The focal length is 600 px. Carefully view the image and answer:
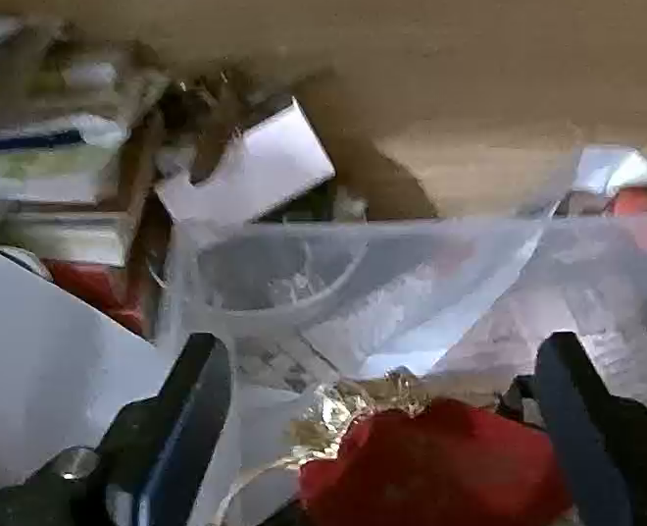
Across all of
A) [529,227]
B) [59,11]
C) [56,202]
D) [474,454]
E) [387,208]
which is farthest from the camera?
[387,208]

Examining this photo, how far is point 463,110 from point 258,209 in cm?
14.0

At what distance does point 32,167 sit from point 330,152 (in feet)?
0.585

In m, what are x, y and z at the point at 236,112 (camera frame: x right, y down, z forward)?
(-0.037, -0.062, 0.244)

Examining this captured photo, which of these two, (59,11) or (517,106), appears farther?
(517,106)

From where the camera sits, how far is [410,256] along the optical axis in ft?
0.817

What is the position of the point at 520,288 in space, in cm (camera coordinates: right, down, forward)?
(10.1, 1.4, 30.1)

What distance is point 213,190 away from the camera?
25.0 cm

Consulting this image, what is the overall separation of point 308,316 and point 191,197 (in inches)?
2.86

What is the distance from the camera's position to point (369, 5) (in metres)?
0.278

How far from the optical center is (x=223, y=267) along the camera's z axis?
0.799 feet

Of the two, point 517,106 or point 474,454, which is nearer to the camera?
point 474,454

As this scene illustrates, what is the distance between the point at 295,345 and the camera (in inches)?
10.64

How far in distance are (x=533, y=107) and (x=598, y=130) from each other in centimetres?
5.1

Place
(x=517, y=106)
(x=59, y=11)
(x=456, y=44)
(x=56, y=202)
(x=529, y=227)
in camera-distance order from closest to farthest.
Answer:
(x=56, y=202) → (x=529, y=227) → (x=59, y=11) → (x=456, y=44) → (x=517, y=106)

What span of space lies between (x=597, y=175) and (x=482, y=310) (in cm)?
13.6

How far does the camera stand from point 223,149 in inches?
9.34

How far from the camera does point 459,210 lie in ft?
1.208

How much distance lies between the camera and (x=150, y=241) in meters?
0.262

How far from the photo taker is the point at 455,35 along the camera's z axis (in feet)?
0.960

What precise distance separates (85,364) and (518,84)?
0.263m

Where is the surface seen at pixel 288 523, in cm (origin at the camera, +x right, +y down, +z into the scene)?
(-1.1, 7.6, 16.4)

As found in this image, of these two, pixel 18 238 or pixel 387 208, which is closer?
pixel 18 238
